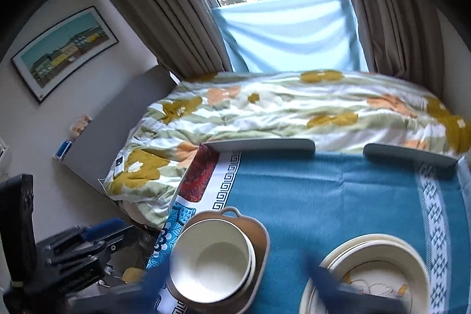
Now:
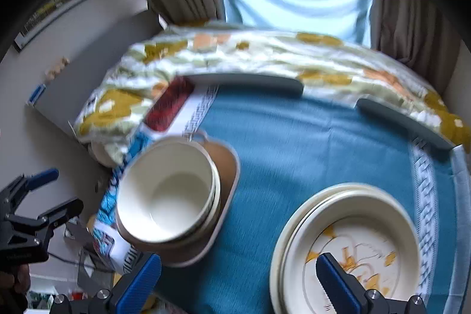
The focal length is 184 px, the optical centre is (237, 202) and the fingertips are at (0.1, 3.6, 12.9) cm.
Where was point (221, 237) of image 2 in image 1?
[257, 293]
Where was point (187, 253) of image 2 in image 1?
[231, 309]
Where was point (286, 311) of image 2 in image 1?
out of view
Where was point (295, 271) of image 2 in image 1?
out of view
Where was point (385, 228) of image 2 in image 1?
[396, 266]
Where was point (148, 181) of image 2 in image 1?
[192, 251]
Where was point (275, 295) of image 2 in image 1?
out of view
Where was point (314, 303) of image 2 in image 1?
out of view
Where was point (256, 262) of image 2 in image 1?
[287, 310]
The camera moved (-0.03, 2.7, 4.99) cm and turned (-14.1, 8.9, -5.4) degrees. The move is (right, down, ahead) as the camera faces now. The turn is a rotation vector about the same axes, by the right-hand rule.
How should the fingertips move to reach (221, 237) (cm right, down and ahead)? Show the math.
Match in image 1: (257, 293)
Lens distortion: small
With the camera's turn undone = (257, 293) rotated by (14.1, -8.9, 5.4) degrees = (222, 242)
Disparity in y = 242 - 237 = 5 px, too small to triangulate
Depth ≈ 23.0 cm
Right of the camera ≈ -2.1 cm
Down from the camera ≈ 4.5 cm
From the fingertips = (right, down, depth) - fingertips = (-2.1, 4.5, 23.0) - (0.1, 3.6, 12.9) = (-2.2, 0.9, 10.1) cm
Is that point where the fingertips would close? no
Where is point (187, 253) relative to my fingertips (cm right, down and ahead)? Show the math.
Match in image 1: (231, 309)
Lens distortion: too large to triangulate
Depth ≈ 16.8 cm
Right of the camera ≈ -4.9 cm
Down from the camera ≈ 4.9 cm
From the fingertips = (right, down, depth) - fingertips = (-4.9, 4.9, 16.8) - (0.1, 3.6, 12.9) = (-5.0, 1.3, 3.9) cm
Is that point where the fingertips would close? no
